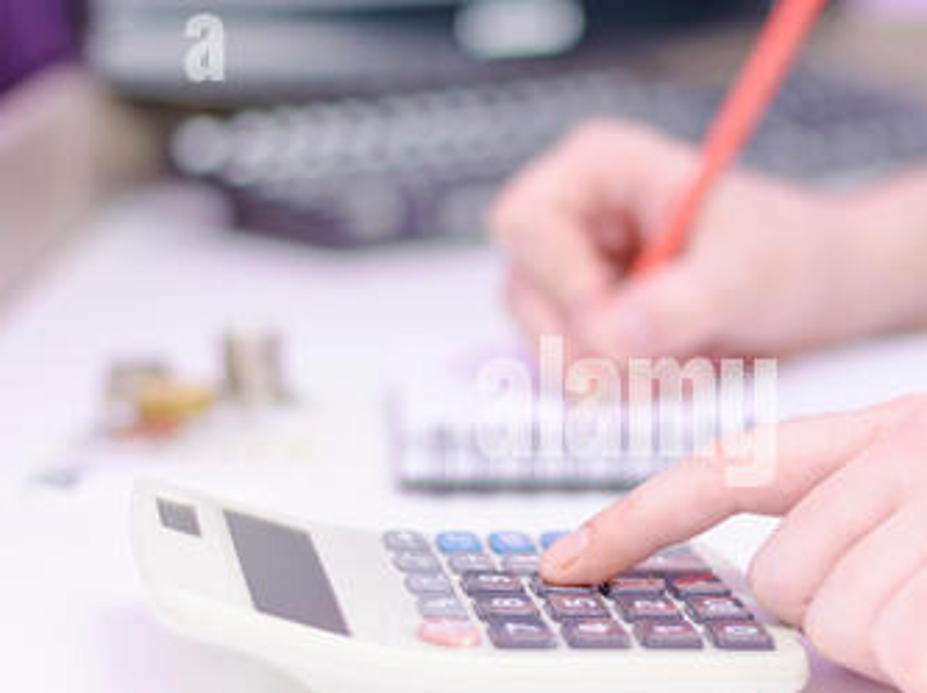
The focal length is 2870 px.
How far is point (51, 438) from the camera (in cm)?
86.5
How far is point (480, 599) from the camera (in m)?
0.703
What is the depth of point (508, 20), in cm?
124.5
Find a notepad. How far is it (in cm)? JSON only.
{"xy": [677, 429], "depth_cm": 83.8}
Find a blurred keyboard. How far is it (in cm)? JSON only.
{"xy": [505, 132], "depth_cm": 116.1}
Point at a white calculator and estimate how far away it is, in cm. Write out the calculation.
Location: (455, 616)
Edges: (143, 571), (805, 666)
Size in the image = √((805 - 143)² + (666 - 571)²) = 669 px
Real size ≈ 16.0 cm
Distance from the camera = focal length × real size / size in the image = 2870 × 16.0 / 669 = 68.6 cm
